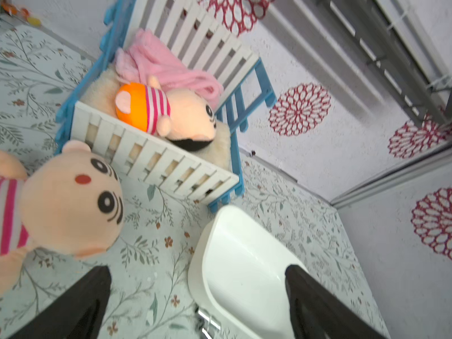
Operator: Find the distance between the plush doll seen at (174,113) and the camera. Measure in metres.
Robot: 0.298 m.
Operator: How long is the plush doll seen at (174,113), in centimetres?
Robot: 15.4 cm.
